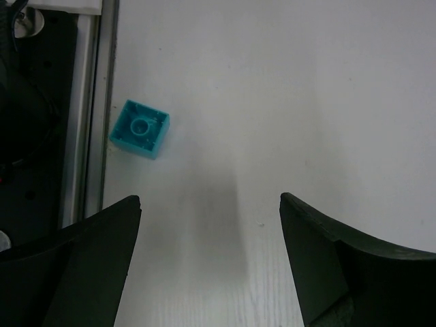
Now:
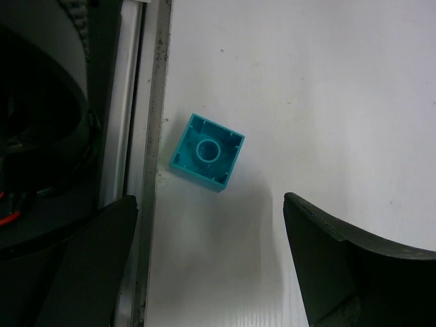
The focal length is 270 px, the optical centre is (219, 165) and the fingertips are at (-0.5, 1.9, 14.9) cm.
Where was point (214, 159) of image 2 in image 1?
[144, 133]
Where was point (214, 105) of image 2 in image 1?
[152, 93]
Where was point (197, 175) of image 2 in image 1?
[134, 146]
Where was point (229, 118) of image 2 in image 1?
[163, 102]
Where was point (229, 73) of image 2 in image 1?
[165, 67]
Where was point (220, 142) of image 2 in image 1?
[153, 120]
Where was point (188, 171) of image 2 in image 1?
[126, 143]
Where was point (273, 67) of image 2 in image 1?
[203, 59]
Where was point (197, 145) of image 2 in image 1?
[131, 123]
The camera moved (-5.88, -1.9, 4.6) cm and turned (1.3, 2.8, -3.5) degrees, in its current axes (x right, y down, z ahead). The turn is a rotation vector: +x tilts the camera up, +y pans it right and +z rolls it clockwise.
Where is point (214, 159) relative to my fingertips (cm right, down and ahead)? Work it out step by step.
Match in image 1: (144, 133)
Lens distortion: small
Without the rotation = (144, 133) rotated by (-1.3, -2.8, 3.5) degrees = (132, 134)
Disparity in x = 132 - 214 = -82 px
Pixels from centre = 132 - 219 = -87 px
Depth = (focal length * move right - pixels from centre * move ahead) / disparity = (270 * (-5.88) - (-87) * 4.6) / (-82) = (-1587.6 - (-400.2)) / (-82) = -1187.4 / (-82) = 14.5 cm
Right of the camera = (x - centre x) * depth / focal length = (214 - 219) * 14.5 / 270 = -0.3 cm
Down from the camera = (y - centre y) * depth / focal length = (159 - 165) * 14.5 / 270 = -0.3 cm
From the fingertips = (right, down, depth) - fingertips = (-0.3, -0.3, 14.5) - (-0.5, 1.9, 14.9) = (0.2, -2.2, -0.4) cm
Between the fingers? maybe
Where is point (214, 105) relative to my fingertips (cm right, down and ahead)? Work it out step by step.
Match in image 1: (152, 93)
Lens distortion: small
Without the rotation = (152, 93) rotated by (-1.3, -2.8, 3.5) degrees = (143, 94)
Disparity in x = 143 - 214 = -71 px
Pixels from centre = 143 - 219 = -76 px
Depth = (focal length * move right - pixels from centre * move ahead) / disparity = (270 * (-5.88) - (-76) * 4.6) / (-71) = (-1587.6 - (-349.6)) / (-71) = -1238 / (-71) = 17.4 cm
Right of the camera = (x - centre x) * depth / focal length = (214 - 219) * 17.4 / 270 = -0.3 cm
Down from the camera = (y - centre y) * depth / focal length = (105 - 165) * 17.4 / 270 = -3.9 cm
From the fingertips = (right, down, depth) - fingertips = (-0.3, -3.9, 17.4) - (-0.5, 1.9, 14.9) = (0.2, -5.8, 2.5) cm
Between the fingers? no
